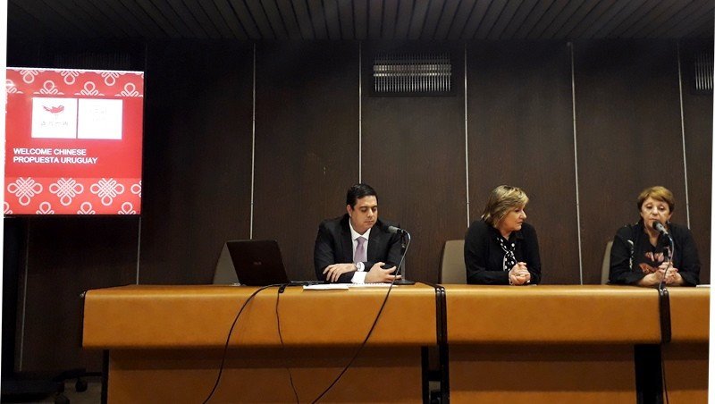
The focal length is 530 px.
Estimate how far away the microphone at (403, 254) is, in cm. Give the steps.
Edges: (398, 227), (405, 284)
True size across the line of sight ~ 25.5 cm
Size in the image = sqrt((405 - 398)**2 + (284 - 227)**2) = 57 px
Depth = focal length * true size / size in the image = 530 * 25.5 / 57 = 237.1 cm
